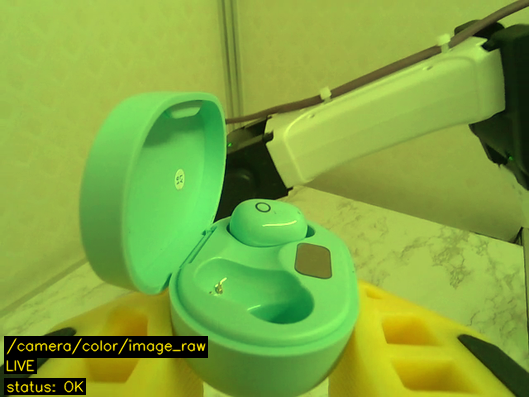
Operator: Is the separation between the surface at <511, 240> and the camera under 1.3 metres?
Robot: yes
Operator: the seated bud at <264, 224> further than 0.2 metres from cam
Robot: no
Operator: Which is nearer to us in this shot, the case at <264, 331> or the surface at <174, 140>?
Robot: the case at <264, 331>
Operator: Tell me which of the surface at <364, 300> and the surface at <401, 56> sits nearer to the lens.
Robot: the surface at <364, 300>
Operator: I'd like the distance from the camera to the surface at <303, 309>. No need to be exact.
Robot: 0.06 metres
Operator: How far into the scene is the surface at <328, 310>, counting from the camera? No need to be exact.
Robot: 0.06 metres
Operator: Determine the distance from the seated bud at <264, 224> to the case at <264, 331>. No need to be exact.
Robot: 0.04 metres
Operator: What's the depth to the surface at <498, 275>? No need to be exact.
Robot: 0.56 metres
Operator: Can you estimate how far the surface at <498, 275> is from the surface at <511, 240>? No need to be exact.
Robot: 0.19 metres
